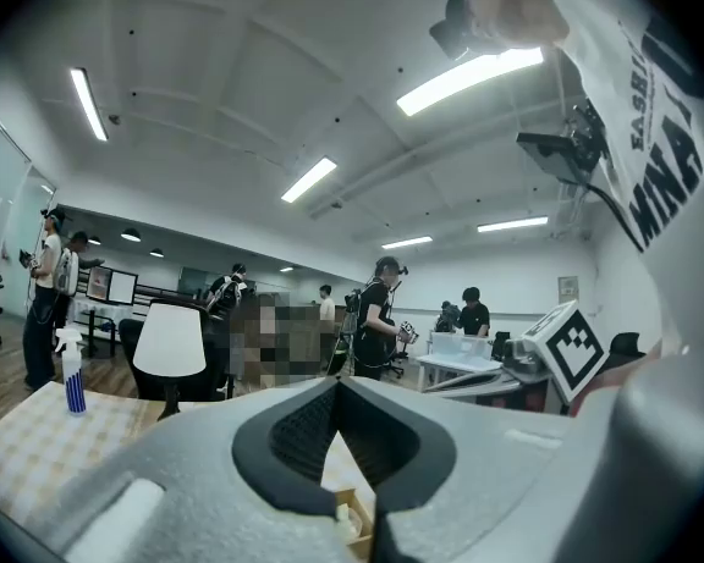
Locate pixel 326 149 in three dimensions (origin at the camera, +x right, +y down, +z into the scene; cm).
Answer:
(-37.5, -211.4, 259.3)

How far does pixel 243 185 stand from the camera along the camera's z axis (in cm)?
320.0

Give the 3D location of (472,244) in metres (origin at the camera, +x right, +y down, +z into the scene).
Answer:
(2.913, -0.901, 4.047)

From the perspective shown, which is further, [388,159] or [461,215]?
[461,215]

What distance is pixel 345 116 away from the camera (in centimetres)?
202.7

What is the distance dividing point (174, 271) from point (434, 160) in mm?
7297

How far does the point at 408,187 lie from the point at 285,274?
191.03 inches

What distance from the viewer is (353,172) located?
3.042 meters

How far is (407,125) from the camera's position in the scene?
1.992 metres

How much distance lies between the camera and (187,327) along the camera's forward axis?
1.343 feet

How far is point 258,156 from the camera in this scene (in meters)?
1.964

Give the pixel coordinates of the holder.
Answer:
(351, 531)

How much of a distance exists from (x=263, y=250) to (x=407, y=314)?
3.887 m

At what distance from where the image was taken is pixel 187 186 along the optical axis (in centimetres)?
247.1

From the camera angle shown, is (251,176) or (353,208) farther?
(353,208)

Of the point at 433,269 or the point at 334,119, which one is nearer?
the point at 334,119

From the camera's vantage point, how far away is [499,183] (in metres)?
2.477

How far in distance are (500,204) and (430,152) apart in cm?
178.8
